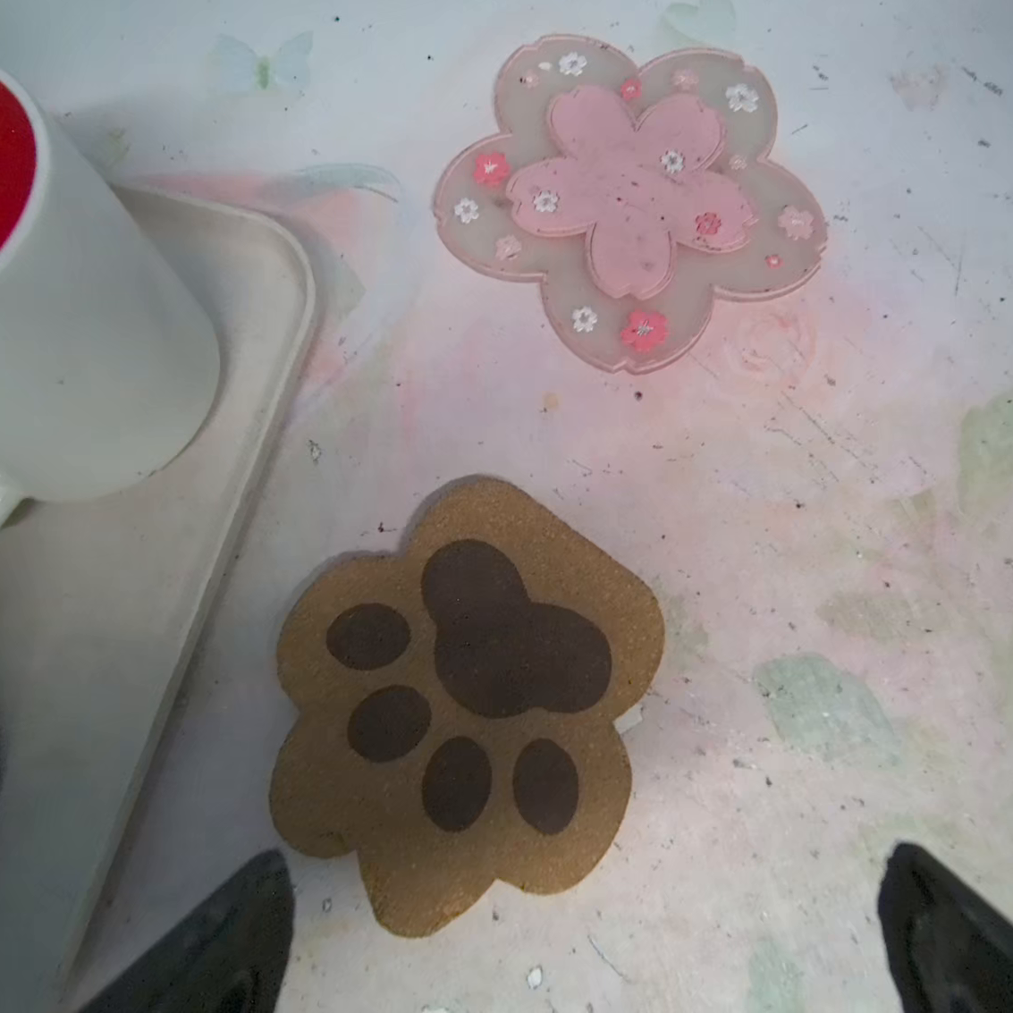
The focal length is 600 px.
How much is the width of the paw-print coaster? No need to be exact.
about 12 centimeters
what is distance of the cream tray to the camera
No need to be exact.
about 19 centimeters
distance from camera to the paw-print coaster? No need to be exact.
about 19 centimeters
